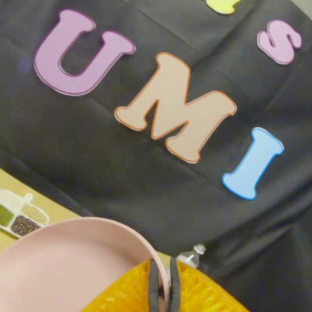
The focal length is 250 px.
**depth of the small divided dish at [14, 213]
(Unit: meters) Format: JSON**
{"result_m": 0.535}

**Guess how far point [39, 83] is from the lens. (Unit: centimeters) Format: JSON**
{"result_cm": 73.9}

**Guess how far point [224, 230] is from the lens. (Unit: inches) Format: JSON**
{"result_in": 35.9}

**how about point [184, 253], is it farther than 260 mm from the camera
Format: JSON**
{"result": true}

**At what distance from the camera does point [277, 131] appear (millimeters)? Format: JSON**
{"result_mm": 929}

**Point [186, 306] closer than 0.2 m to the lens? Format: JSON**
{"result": true}

